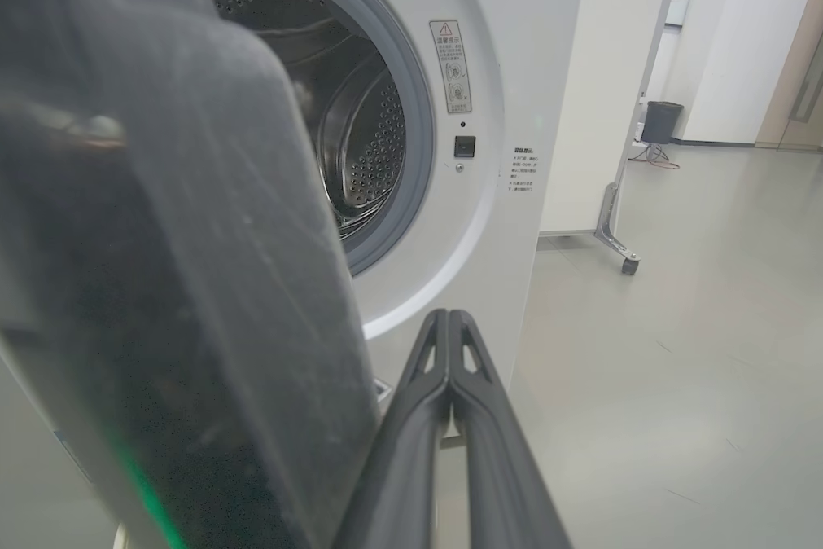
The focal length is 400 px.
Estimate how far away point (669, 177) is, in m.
2.23
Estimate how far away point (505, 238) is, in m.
0.48
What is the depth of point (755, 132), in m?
3.02
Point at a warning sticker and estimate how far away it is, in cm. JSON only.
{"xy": [450, 63], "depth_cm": 38.4}
